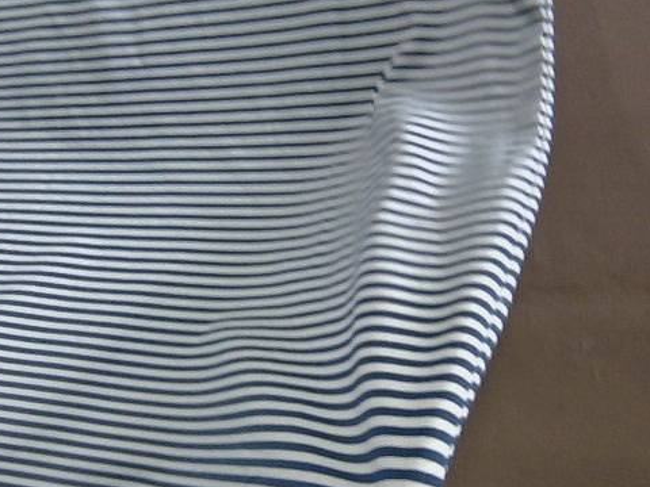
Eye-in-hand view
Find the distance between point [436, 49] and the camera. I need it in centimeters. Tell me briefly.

About 29.3 cm.

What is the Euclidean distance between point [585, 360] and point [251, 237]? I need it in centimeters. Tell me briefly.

About 17.8 cm apart.

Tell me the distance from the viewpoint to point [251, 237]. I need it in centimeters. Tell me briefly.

Maybe 32.3 cm.

